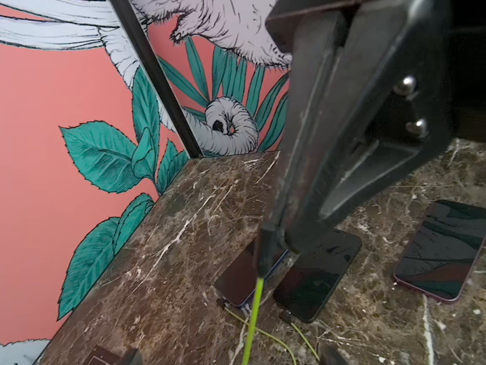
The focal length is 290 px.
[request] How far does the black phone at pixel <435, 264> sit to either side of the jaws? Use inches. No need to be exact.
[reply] right 10 in
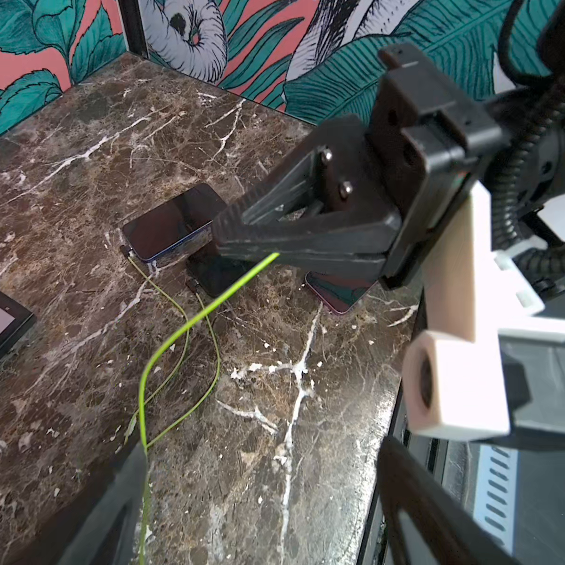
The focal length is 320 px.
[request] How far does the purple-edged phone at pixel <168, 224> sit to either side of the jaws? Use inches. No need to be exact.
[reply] left 5 in
